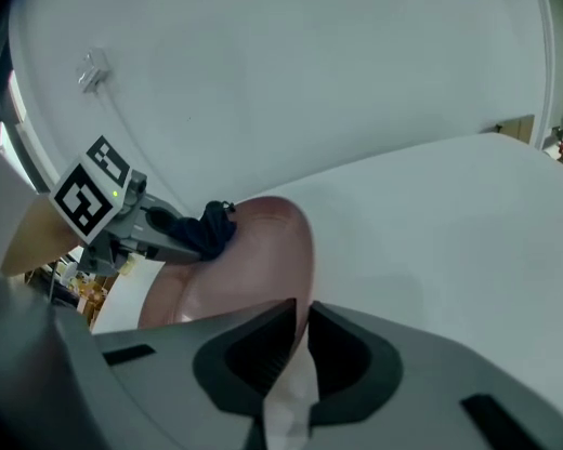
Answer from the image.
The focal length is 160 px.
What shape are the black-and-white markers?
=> They are square, with blocky black-and-white patterns.
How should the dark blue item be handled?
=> Pinch it firmly by a fold and lift it slowly so it doesn't drag or slip.
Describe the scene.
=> A gripper at the left, carrying black-and-white markers, has its tip at a dark blue bunched item over a pinkish, curved-edged object. They are at a white table beside a pale wall. Another gripper's dark-padded jaws fill the bottom of the view, and some clutter is visible at the lower left.
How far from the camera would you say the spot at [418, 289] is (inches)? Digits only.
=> 5.9
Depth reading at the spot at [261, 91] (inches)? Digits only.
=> 11.3
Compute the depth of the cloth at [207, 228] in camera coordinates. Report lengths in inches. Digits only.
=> 8.6
